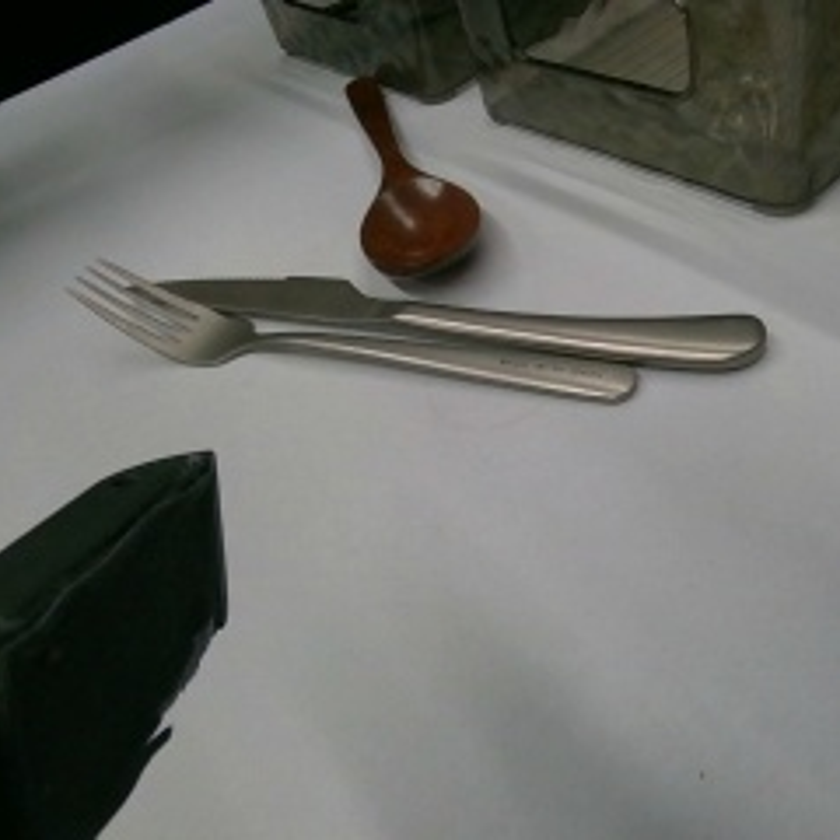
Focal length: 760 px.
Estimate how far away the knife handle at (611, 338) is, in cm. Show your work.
True span ≈ 9.5 cm
Opposite edges: (431, 331), (763, 344)
Span in the image = √((763 - 431)² + (344 - 331)²) = 332 px
Depth = focal length × true span / span in the image = 760 × 9.5 / 332 = 21.7 cm
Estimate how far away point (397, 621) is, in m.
0.173
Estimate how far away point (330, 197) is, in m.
0.306
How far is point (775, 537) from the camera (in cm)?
16.5
